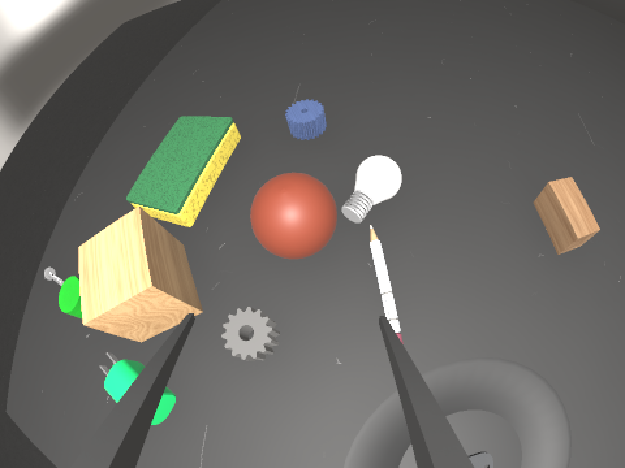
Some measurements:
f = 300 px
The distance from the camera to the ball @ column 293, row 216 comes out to 168 mm.
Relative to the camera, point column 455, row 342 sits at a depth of 168 mm.
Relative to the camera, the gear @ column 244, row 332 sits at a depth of 184 mm.
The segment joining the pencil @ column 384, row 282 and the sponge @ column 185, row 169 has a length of 182 mm.
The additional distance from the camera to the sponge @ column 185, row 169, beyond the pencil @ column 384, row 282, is 47 mm.
